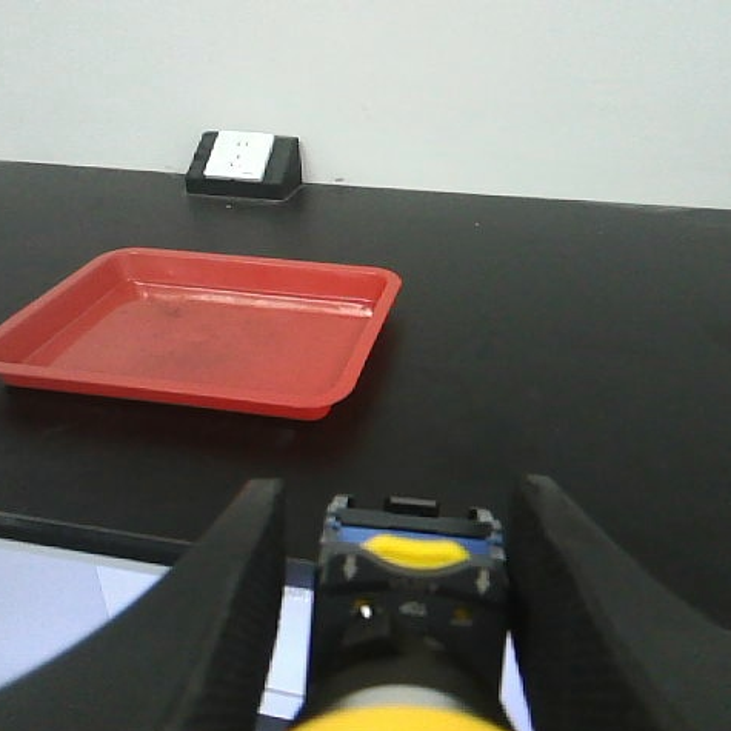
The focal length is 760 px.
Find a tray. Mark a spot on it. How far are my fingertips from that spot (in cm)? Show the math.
Where the fingertips would meet: at (396, 535), depth ≈ 12.0 cm
Tray: at (250, 334), depth ≈ 72.9 cm
Forward = object depth - fingertip depth = 72.9 - 12.0 = 60.9 cm
Right of the fingertips ≈ -13.9 cm
Down from the fingertips ≈ -4.0 cm
Straight-line distance = √(forward² + right² + down²) = √(60.9² + (-13.9)² + (-4.0)²) = 62.6 cm
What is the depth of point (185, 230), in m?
0.980
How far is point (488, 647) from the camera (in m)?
0.110
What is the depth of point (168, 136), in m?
1.169
